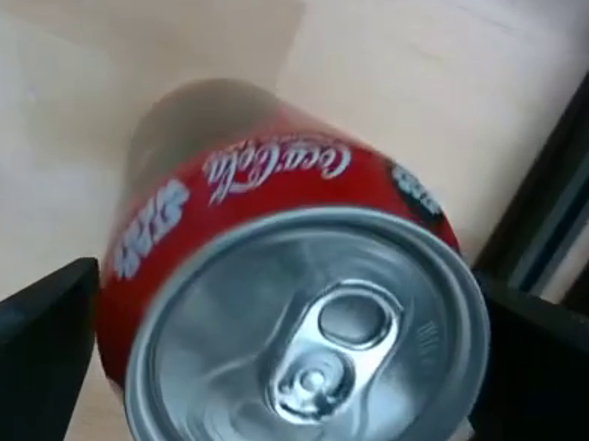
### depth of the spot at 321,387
8.4 cm

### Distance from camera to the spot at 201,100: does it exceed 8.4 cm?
Yep

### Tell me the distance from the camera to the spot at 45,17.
15.0 cm

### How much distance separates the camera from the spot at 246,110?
18.0 cm

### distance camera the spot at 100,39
15.7 cm

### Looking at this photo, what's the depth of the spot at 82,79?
16.0 cm

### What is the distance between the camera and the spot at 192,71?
16.9 cm

